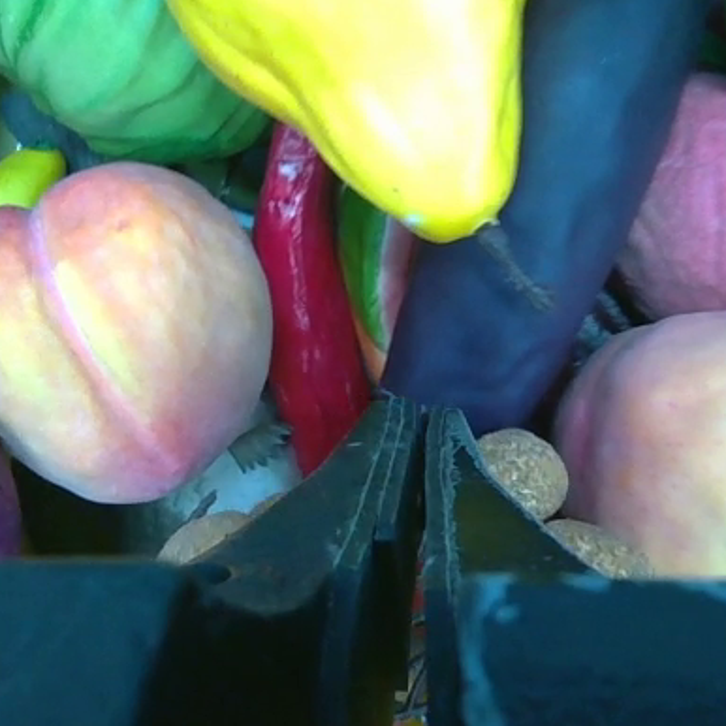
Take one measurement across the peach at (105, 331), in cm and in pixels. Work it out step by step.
True span ≈ 6.8 cm
Endpoints: (49, 192), (170, 490)
Apparent span = √((170 − 49)² + (490 − 192)²) = 322 px
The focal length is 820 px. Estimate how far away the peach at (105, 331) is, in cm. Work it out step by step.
Depth = focal length × true span / apparent span = 820 × 6.8 / 322 = 17.3 cm
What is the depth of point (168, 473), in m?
0.17
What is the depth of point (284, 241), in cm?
20.9
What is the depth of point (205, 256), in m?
0.17
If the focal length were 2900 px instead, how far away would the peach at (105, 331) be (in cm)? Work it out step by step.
Depth = focal length × true span / apparent span = 2900 × 6.8 / 322 = 61.2 cm
